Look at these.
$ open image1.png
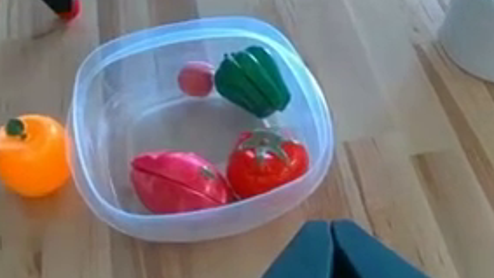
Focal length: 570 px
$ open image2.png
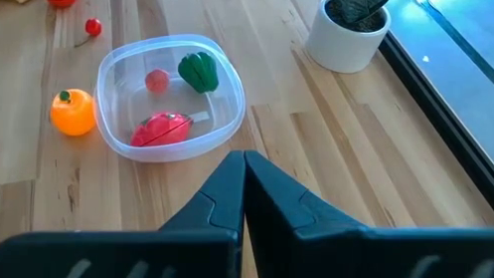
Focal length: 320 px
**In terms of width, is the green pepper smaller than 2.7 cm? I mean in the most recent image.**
Nope.

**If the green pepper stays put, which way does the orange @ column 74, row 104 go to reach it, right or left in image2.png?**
Right.

